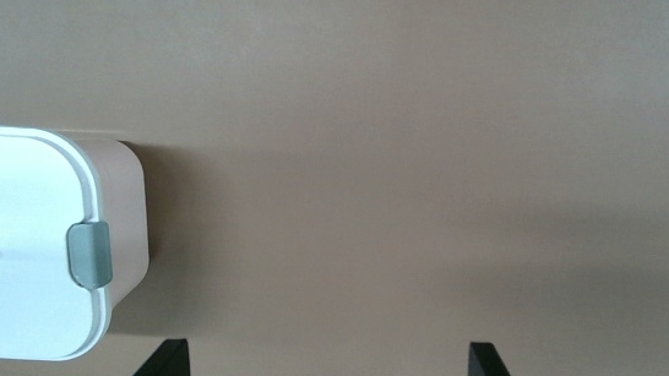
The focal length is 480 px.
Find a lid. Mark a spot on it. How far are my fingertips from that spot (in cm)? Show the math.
Where the fingertips would meet: at (334, 354), depth ≈ 16.4 cm
Lid: at (39, 234), depth ≈ 44.8 cm
Forward = object depth - fingertip depth = 44.8 - 16.4 = 28.4 cm
Right of the fingertips ≈ -30.0 cm
Down from the fingertips ≈ -1.0 cm
Straight-line distance = √(forward² + right² + down²) = √(28.4² + (-30.0)² + (-1.0)²) = 41.3 cm
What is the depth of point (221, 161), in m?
0.580
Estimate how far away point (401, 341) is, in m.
0.606
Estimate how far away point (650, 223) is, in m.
0.560
